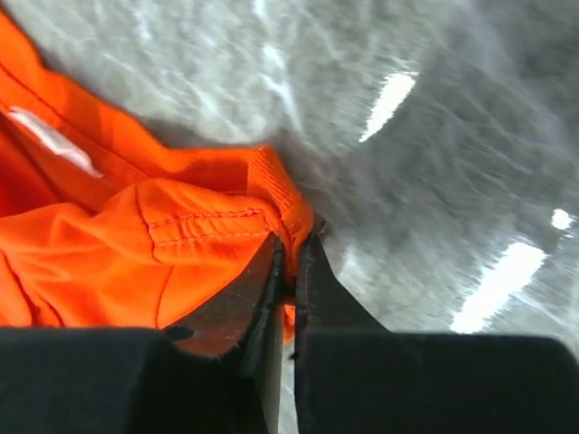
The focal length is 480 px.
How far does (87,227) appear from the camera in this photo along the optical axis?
0.597 feet

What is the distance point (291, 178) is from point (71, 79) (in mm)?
94

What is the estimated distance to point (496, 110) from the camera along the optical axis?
0.11 meters

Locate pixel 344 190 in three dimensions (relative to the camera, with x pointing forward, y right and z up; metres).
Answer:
(0.143, 0.017, 0.008)

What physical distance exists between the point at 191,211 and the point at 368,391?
0.443ft

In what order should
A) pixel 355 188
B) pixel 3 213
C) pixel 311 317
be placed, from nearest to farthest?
pixel 311 317, pixel 355 188, pixel 3 213

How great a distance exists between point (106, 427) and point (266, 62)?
119 mm

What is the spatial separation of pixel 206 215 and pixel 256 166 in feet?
0.08

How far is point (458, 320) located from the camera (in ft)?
0.48

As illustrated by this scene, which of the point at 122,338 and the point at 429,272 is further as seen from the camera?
the point at 429,272

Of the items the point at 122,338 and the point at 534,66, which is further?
the point at 534,66

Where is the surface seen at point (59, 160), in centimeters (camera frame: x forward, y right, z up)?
(18.8, -8.9, 2.2)

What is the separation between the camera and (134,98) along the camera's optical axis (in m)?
0.17

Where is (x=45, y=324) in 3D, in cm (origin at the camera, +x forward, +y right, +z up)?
(24.0, -11.8, -5.2)

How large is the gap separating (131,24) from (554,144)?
0.13 meters

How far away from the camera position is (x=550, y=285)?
12.7cm

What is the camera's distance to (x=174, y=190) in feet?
0.53

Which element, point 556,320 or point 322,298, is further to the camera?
point 556,320

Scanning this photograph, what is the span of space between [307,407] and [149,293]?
0.17 m

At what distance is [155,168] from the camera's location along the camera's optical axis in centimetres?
16.9

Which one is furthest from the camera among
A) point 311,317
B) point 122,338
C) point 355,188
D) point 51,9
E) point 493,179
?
point 51,9

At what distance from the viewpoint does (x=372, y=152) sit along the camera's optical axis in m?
0.13

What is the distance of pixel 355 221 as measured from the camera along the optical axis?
0.15m
